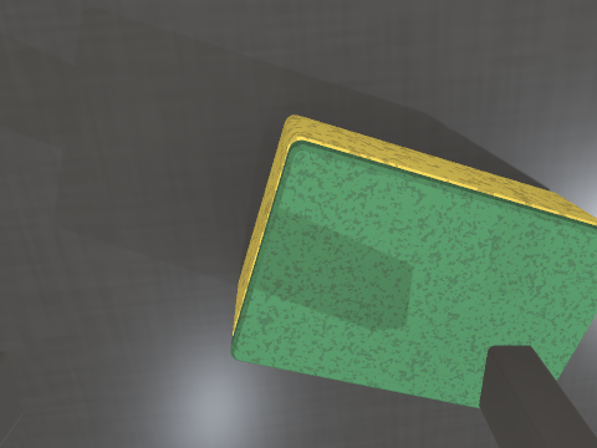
**Question:** The sponge @ 412,268 and the point at 184,377: which is further from the camera?
(1) the sponge @ 412,268
(2) the point at 184,377
**Answer:** 2

**Question:** Could you work out the distance between the point at 173,367 and the sponge @ 412,268?
(1) 9 cm
(2) 5 cm
**Answer:** 1

**Question:** Which object lies further away from the lens, the point at 250,308 or the point at 139,151?
(1) the point at 250,308
(2) the point at 139,151
**Answer:** 2

**Question:** Give me the range from the camera to the point at 573,81.
(1) 6 cm
(2) 14 cm
(3) 30 cm
(4) 65 cm
**Answer:** 2

**Question:** Not the pixel distance, the real one: how far is the point at 573,81 from the point at 250,308?
(1) 6 cm
(2) 2 cm
(3) 11 cm
(4) 4 cm
**Answer:** 3

**Question:** Please tell me the depth of the point at 545,275 as seen from the camera.
(1) 6 cm
(2) 3 cm
(3) 24 cm
(4) 12 cm
**Answer:** 4

